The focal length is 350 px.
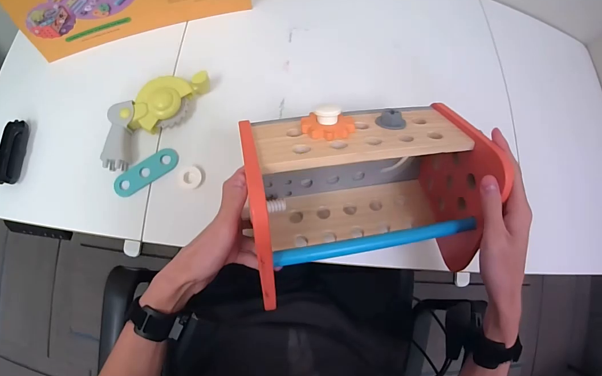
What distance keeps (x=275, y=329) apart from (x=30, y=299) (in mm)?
1174

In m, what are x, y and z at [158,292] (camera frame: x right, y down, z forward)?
(-0.144, 0.108, 0.327)

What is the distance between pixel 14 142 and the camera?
0.450m

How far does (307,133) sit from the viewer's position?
0.340m

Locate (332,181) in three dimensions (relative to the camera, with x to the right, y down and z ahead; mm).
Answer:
(40, -9, 455)

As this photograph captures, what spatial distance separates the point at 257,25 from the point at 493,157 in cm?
43.7

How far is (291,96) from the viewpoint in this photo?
0.528 m

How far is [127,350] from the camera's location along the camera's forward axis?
32.0cm

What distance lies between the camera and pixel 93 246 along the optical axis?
112.0cm

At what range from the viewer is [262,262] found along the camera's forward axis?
288 millimetres

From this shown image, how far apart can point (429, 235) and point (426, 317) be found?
0.366 meters

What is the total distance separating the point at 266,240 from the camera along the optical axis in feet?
0.869

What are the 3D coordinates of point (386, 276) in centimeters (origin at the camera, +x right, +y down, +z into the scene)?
(15.6, 15.5, 59.7)

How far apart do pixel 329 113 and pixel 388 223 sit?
175mm

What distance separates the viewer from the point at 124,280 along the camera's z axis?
41.9 cm

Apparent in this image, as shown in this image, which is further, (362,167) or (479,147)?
(362,167)

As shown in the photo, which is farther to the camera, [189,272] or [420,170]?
[420,170]

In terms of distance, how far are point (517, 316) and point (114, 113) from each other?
1.898 feet

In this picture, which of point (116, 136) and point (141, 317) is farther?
point (116, 136)

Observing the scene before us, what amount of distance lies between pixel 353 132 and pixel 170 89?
27.9 cm

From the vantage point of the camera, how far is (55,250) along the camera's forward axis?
1084 millimetres
